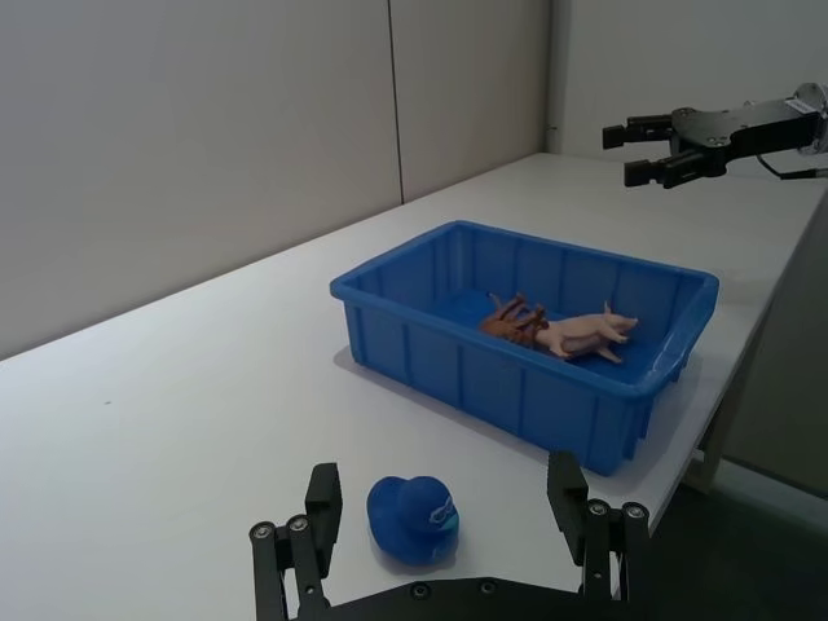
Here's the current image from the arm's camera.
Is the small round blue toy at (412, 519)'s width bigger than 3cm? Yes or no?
yes
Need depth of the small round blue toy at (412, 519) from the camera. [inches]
9.6
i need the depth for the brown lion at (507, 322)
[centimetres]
39.0
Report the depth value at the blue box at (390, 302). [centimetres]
35.7
